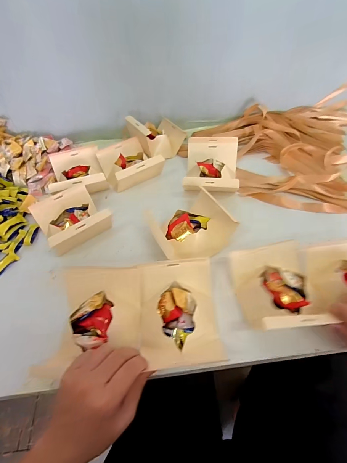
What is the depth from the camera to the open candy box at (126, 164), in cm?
66.7
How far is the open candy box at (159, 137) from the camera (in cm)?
73.7
